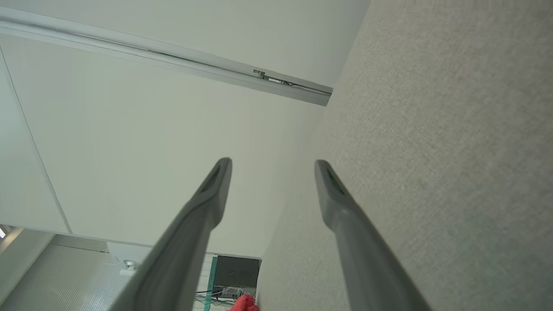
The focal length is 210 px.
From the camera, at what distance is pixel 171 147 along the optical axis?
0.782 metres

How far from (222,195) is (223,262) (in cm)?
255.4

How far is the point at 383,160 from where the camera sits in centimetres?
20.6

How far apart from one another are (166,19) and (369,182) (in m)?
0.647

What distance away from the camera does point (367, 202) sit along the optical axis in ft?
0.709

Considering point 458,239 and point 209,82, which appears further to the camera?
point 209,82

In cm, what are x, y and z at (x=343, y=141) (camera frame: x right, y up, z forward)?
(9.4, 1.7, 28.9)

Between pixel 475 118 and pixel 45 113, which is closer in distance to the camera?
pixel 475 118

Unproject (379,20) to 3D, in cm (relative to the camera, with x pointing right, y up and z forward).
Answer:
(13.3, 17.0, 26.3)

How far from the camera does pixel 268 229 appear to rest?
108.5 centimetres

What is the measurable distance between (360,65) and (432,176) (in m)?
0.202

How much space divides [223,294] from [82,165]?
2009 mm

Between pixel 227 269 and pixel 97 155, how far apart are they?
1938 mm

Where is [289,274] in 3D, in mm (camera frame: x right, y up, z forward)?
(26, -224, 388)

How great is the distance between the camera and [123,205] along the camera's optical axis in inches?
37.73

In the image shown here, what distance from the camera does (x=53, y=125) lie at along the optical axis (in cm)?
72.0

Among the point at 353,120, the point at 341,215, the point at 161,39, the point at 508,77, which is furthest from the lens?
the point at 161,39

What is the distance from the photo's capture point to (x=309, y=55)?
617 millimetres

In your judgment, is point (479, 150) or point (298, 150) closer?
point (479, 150)

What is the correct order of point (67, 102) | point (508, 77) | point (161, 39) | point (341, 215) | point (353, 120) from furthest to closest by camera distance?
point (67, 102) > point (161, 39) > point (353, 120) > point (508, 77) > point (341, 215)

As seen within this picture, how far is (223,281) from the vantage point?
2154 mm

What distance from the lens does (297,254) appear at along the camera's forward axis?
36.9 centimetres

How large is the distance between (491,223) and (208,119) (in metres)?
0.720
